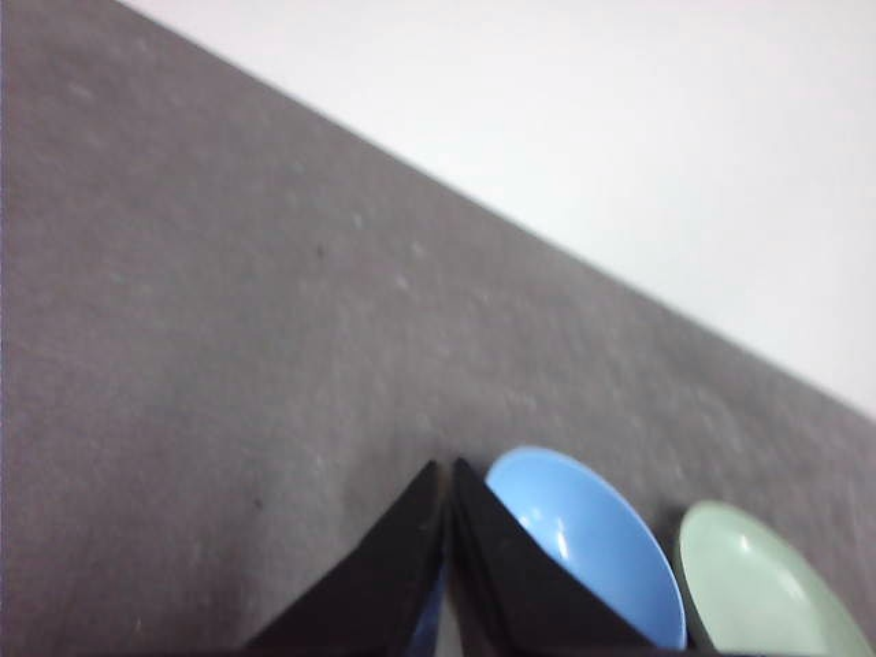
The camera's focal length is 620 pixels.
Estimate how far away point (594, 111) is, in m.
0.719
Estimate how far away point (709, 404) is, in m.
0.731
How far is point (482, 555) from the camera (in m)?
0.085
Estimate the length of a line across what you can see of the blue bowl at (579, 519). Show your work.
Physical size ≈ 13.2 cm
Opposite edges: (511, 452), (684, 625)
Size in pixels = √((684 − 511)² + (625 − 452)²) = 245 px
